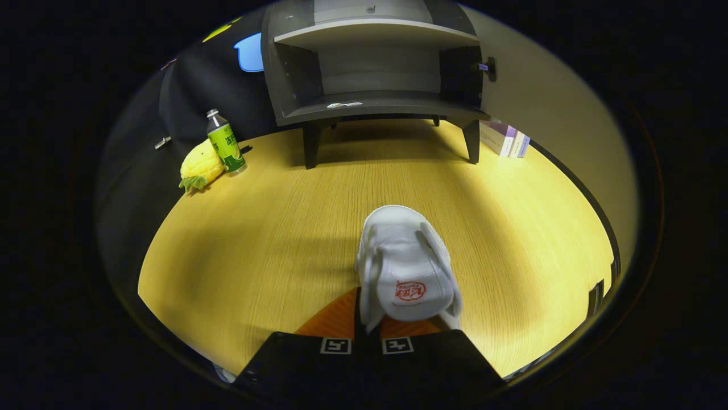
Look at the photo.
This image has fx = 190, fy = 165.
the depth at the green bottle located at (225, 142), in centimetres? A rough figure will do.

29 centimetres

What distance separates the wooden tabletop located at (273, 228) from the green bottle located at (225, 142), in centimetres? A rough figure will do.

28 centimetres

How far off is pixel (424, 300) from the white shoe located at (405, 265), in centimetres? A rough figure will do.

3 centimetres

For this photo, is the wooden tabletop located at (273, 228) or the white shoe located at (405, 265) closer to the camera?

the white shoe

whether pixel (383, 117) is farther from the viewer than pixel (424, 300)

yes

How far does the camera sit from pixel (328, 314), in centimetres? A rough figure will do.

10 centimetres

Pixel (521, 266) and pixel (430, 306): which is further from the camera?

pixel (521, 266)

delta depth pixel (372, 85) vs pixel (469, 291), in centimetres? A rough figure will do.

27 centimetres

